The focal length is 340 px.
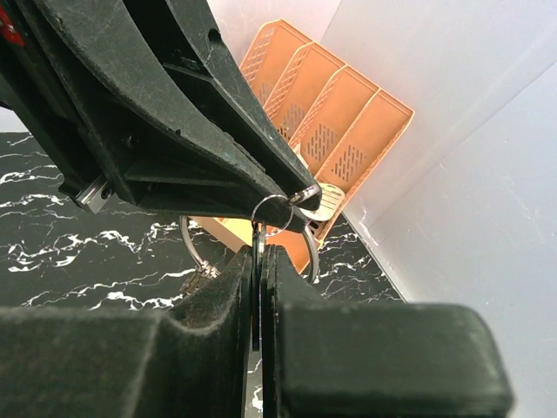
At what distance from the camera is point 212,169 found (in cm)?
14.1

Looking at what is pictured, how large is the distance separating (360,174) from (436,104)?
0.695 ft

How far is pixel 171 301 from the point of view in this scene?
20.45 inches

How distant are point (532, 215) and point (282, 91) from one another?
508 millimetres

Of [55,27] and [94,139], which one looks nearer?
[55,27]

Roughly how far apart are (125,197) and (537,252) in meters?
0.64

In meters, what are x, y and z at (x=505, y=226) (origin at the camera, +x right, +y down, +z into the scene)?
(0.390, 0.025, 0.585)

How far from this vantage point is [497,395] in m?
0.03

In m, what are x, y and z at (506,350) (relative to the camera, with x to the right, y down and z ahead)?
(0.409, 0.248, 0.608)

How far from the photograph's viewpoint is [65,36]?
8.7 cm

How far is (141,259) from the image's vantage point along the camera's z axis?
543mm

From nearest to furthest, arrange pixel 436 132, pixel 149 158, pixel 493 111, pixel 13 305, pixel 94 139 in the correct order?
pixel 94 139 < pixel 149 158 < pixel 13 305 < pixel 493 111 < pixel 436 132

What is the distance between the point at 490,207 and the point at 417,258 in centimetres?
17.8

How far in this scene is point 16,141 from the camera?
0.58m

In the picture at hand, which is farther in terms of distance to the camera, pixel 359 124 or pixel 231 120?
pixel 359 124

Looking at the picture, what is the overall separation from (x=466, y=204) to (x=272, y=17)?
0.53 m

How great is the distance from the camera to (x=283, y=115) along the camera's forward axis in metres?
0.78

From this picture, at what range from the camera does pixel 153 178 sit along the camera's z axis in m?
0.14

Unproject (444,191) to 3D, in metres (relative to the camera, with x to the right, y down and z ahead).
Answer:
(0.319, -0.041, 0.657)

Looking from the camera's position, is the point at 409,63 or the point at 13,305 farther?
the point at 409,63

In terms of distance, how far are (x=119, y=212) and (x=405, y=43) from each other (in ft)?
2.04

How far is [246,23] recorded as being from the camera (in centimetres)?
68.1

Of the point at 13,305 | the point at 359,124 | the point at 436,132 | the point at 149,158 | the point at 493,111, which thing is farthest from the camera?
the point at 359,124
